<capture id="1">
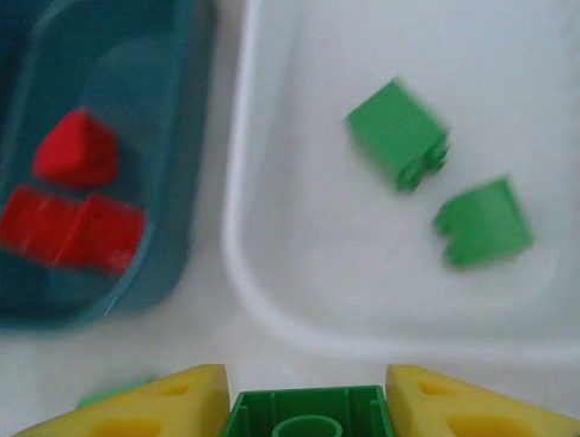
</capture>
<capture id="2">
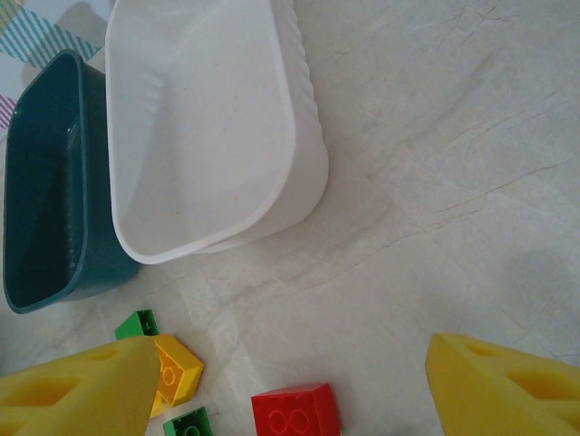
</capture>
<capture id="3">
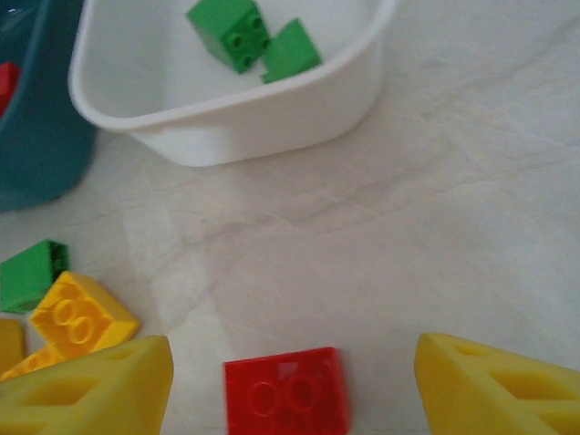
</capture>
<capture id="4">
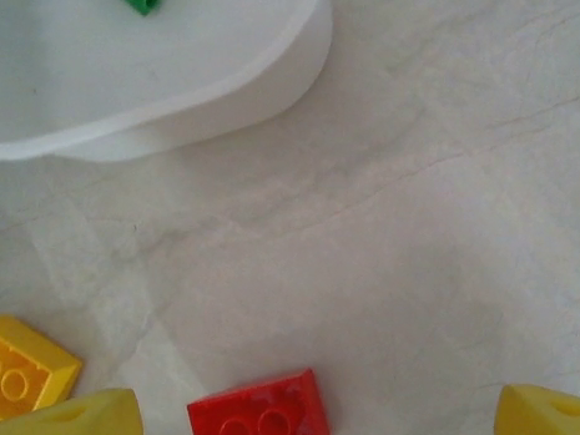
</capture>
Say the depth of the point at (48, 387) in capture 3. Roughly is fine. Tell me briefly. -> Looks like 0.07 m.
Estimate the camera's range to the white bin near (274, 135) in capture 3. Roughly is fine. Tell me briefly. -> Depth: 0.18 m.
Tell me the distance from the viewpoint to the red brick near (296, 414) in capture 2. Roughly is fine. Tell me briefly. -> Depth: 0.21 m.
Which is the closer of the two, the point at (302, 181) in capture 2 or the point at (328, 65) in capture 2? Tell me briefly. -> The point at (302, 181) in capture 2 is nearer the lens.
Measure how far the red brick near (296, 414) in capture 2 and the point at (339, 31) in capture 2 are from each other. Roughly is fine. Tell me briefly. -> ~0.25 m
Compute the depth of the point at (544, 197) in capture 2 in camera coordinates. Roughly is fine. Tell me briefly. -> The camera is 0.17 m from the point at (544, 197) in capture 2.
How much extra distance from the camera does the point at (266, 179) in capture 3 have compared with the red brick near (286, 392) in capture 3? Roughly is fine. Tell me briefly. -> The point at (266, 179) in capture 3 sits 0.06 m further back.
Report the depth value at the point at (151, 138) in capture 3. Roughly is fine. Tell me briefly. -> It's 0.17 m away.
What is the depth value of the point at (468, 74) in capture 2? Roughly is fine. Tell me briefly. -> 0.20 m, roughly.
